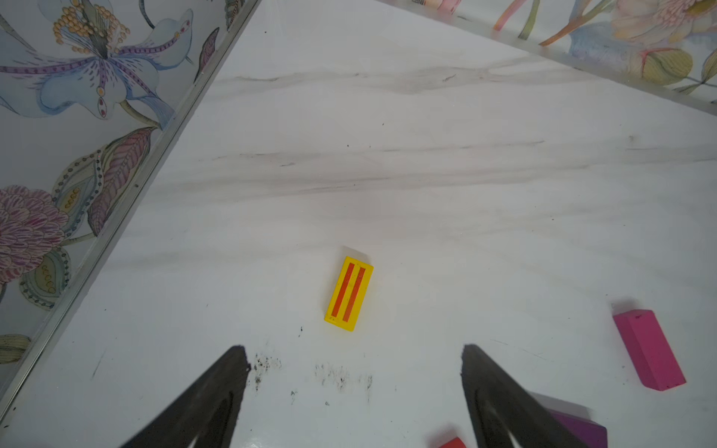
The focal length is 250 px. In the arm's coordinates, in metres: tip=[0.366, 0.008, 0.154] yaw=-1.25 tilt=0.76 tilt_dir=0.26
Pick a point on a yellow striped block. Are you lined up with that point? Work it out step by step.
Yellow striped block: at (349, 293)
Spot straight below the gripper: (347, 324)
Offset right in the image ≈ 0.002 m
Offset up in the image ≈ 0.026 m
Image right, in the arm's axes = (cos(yaw), sin(yaw)) = (cos(-1.25), sin(-1.25)) = (0.315, -0.949)
Image up, in the arm's axes = (-sin(yaw), cos(yaw)) = (0.949, 0.315)
Move = offset right × image right + offset up × image up = 0.002 × (0.315, -0.949) + 0.026 × (0.949, 0.315) = (0.025, 0.006) m
Goal = tip + move = (0.366, 0.008) + (0.025, 0.006) = (0.391, 0.014) m
Distance to move = √(0.025² + 0.006²) = 0.026 m
Lined up (within 0.02 m)? 0.026 ≥ 0.02, so no
